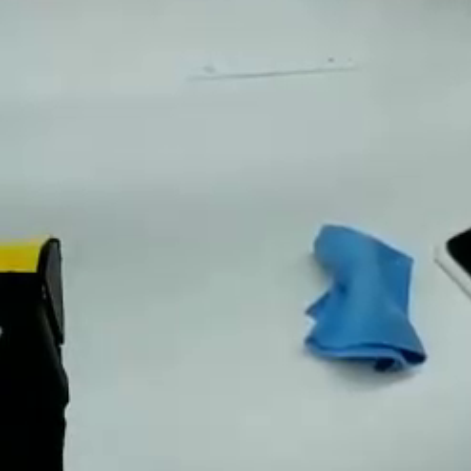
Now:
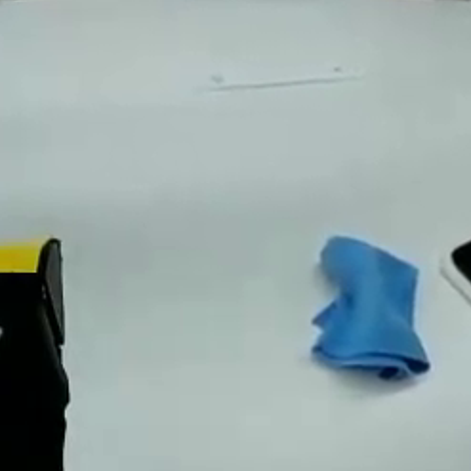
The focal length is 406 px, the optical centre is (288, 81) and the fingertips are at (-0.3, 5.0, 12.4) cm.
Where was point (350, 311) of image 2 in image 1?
[344, 302]
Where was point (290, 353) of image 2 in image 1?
[285, 346]
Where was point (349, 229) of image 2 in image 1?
[343, 219]
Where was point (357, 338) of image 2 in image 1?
[351, 329]
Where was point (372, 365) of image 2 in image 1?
[367, 356]
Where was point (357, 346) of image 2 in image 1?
[351, 337]
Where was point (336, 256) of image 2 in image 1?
[329, 245]
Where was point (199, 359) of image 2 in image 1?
[191, 352]
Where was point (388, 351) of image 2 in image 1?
[383, 342]
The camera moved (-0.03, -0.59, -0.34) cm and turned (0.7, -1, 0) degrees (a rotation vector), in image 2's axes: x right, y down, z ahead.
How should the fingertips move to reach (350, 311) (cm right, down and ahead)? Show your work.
Same point in image 1: (344, 302)
Lens distortion: too large to triangulate
Estimated depth ≈ 23.6 cm
Right of the camera ≈ 4.2 cm
Down from the camera ≈ 15.3 cm
Offset = (right, down, depth) - fingertips = (4.2, 15.3, 23.6) - (-0.3, 5.0, 12.4) = (4.5, 10.3, 11.2) cm
Between the fingers? no
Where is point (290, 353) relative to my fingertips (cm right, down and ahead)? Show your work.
Same point in image 1: (285, 346)
Lens distortion: too large to triangulate
Estimated depth ≈ 21.9 cm
Right of the camera ≈ 0.2 cm
Down from the camera ≈ 17.6 cm
Offset = (right, down, depth) - fingertips = (0.2, 17.6, 21.9) - (-0.3, 5.0, 12.4) = (0.5, 12.6, 9.5) cm
Between the fingers? no
